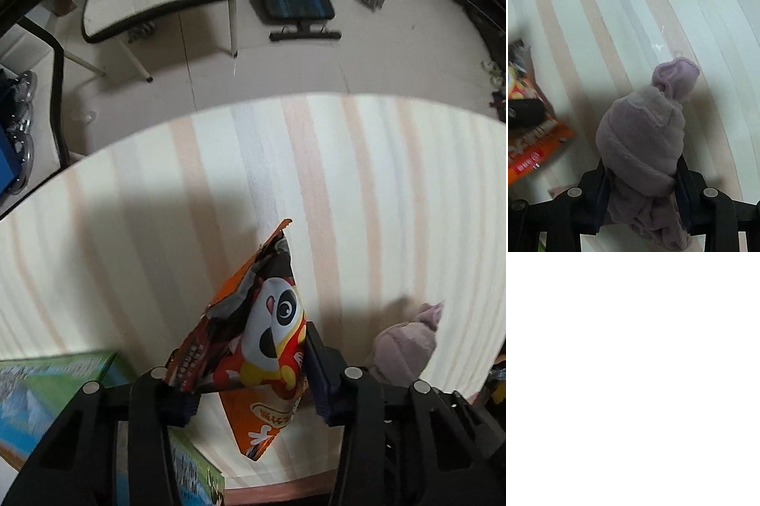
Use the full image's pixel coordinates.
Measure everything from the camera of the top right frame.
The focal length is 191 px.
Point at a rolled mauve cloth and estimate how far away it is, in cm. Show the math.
Location: (643, 132)
Endpoints: (597, 149), (682, 155)
Span in pixels = √((682 - 597)² + (155 - 149)²) = 85 px
Real span ≈ 4.3 cm
Depth = focal length · real span / span in pixels = 191 · 4.3 / 85 = 9.7 cm
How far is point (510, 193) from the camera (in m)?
0.164
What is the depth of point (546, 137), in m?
0.113
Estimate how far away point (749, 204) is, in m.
0.064
